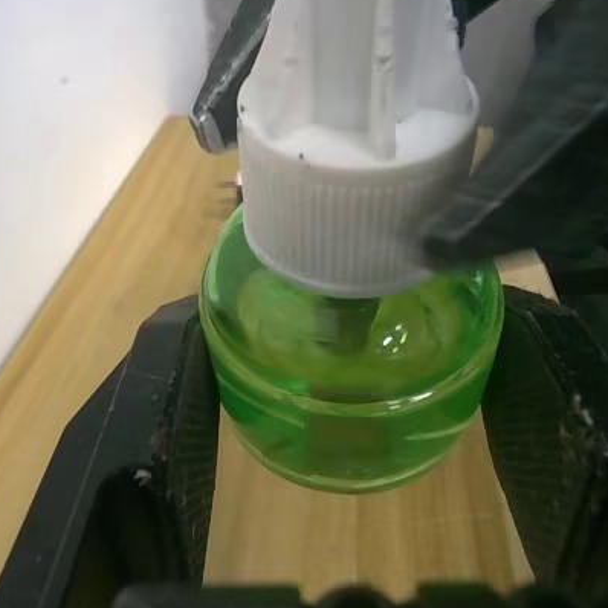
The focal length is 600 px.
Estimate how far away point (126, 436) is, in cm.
6.3
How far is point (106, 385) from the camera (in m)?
0.069
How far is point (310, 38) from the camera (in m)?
0.054
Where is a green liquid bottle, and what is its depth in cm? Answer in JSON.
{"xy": [350, 393], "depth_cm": 7.1}
